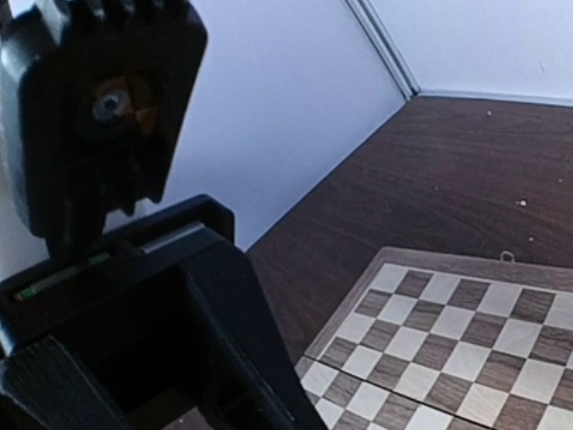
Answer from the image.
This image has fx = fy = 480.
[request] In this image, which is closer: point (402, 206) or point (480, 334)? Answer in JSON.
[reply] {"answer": "point (480, 334)"}
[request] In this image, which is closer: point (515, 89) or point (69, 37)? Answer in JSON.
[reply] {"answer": "point (69, 37)"}
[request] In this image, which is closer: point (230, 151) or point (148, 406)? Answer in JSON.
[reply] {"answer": "point (148, 406)"}
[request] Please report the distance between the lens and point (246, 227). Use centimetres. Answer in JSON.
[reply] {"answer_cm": 78.2}
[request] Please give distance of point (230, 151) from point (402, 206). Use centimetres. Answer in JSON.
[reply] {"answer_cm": 30.1}
